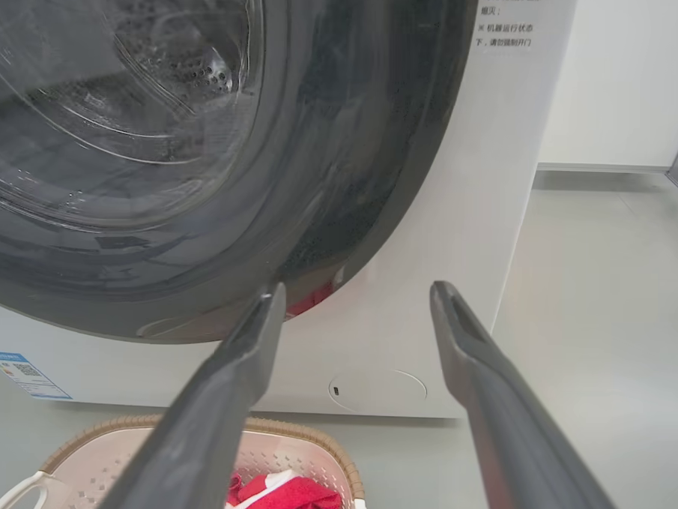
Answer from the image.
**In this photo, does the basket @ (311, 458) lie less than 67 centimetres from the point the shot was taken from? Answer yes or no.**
yes

